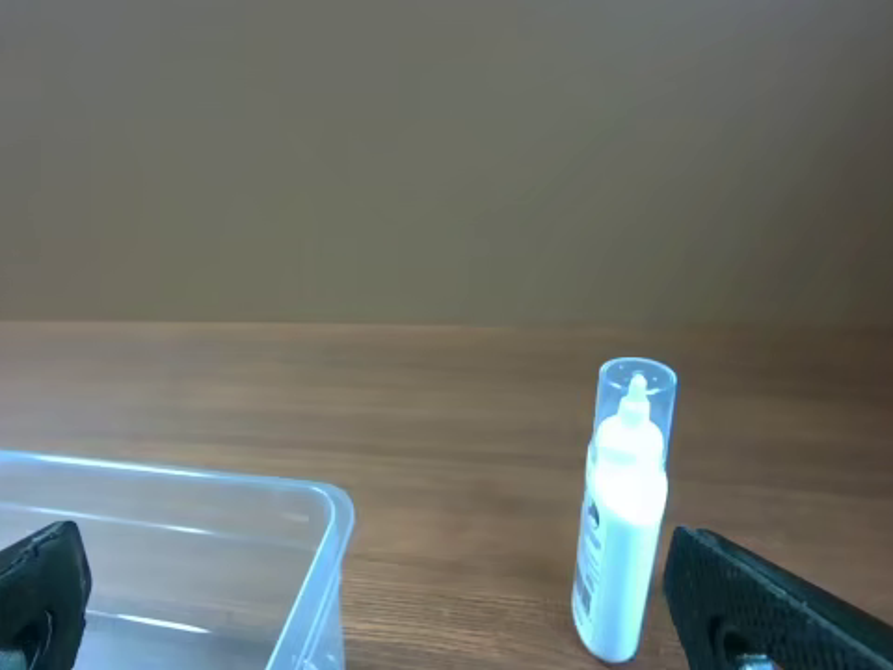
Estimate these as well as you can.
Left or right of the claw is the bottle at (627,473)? right
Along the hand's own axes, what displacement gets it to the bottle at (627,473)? 9.1 centimetres right, 7.7 centimetres down and 12.0 centimetres forward
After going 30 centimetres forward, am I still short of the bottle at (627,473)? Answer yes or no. no
